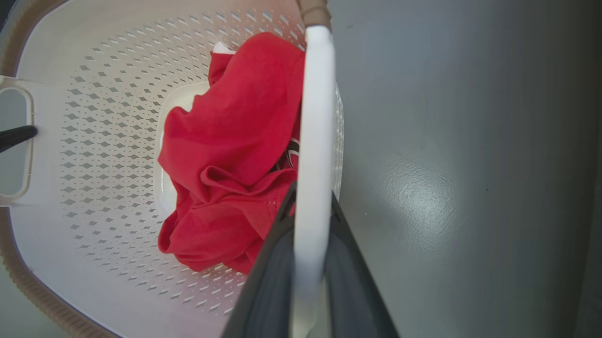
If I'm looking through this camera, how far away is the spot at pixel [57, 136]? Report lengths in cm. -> 21.8 cm.
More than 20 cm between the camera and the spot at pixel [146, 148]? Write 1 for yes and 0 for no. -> 1
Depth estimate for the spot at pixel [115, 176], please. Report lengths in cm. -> 25.8 cm.
